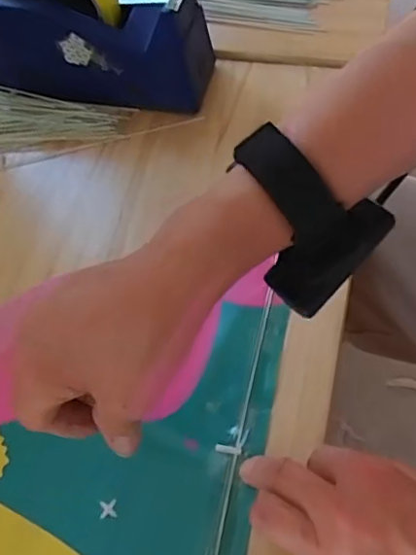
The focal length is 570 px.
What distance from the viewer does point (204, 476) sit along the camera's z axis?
1.213 feet

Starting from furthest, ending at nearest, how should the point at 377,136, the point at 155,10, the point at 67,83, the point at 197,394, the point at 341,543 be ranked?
the point at 67,83 > the point at 155,10 > the point at 197,394 > the point at 341,543 > the point at 377,136

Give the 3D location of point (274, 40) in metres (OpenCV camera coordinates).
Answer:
(0.063, -0.225, 0.535)

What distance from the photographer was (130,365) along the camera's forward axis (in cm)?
25.4

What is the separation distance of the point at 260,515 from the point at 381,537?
6.4 centimetres

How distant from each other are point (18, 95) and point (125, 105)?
98 mm

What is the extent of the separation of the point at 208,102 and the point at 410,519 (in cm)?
37.9

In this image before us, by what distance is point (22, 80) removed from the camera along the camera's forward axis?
531 millimetres

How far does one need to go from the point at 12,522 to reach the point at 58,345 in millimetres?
184

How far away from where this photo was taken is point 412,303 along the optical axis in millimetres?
420

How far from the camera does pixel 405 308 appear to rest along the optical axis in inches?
16.68

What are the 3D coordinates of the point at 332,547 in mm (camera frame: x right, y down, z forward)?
(61, 131, 276)

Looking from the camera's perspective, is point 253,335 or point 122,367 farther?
point 253,335

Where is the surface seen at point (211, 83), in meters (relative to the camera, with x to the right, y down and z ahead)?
(0.004, -0.180, 0.528)

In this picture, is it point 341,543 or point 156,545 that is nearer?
point 341,543

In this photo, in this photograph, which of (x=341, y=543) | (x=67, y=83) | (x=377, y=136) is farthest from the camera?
(x=67, y=83)

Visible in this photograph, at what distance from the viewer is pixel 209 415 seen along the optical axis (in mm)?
387

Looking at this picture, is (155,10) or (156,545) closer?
(156,545)

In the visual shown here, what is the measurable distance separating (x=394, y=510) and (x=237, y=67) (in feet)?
1.333

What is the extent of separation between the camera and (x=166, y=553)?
1.157 ft

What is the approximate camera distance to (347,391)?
882 millimetres

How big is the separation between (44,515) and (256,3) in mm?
485

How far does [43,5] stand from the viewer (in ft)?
1.514
